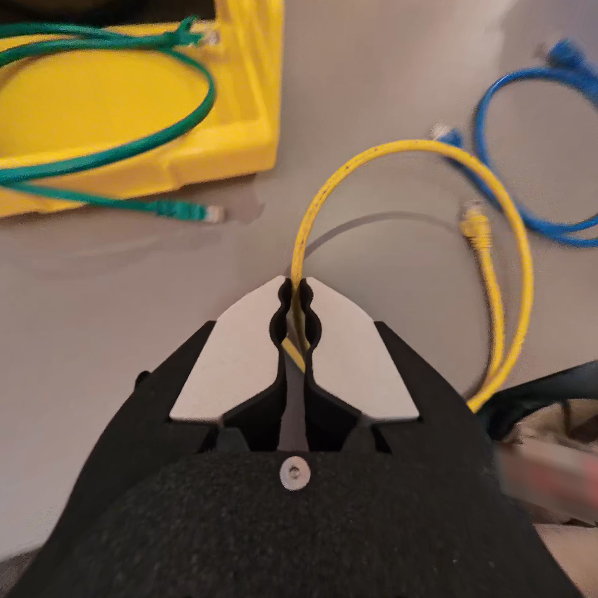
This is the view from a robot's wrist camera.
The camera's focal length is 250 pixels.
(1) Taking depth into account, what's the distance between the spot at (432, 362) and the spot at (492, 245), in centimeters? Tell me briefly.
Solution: approx 11.0 centimeters
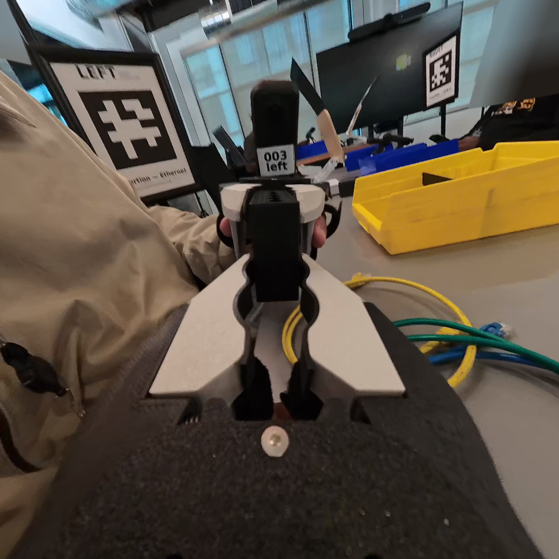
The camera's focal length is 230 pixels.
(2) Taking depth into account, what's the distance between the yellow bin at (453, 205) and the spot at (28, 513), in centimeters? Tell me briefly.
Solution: approx 54.2 centimeters
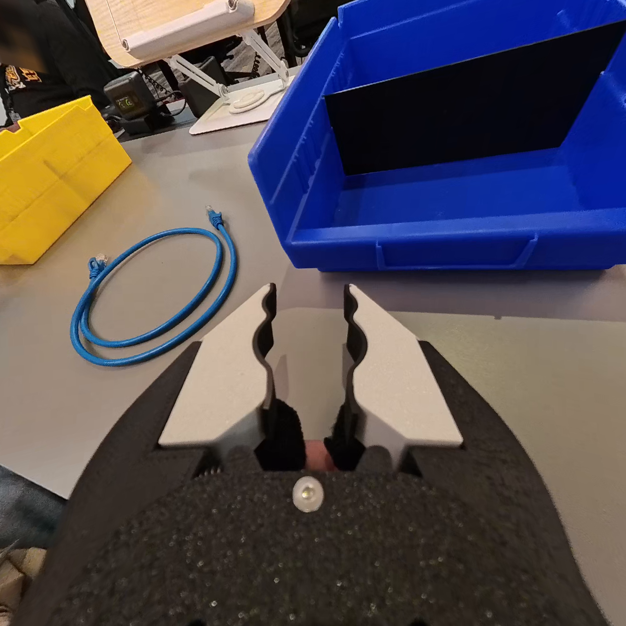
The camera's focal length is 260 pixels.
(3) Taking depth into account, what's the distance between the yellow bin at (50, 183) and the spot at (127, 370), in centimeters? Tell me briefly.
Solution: approx 37.8 centimeters
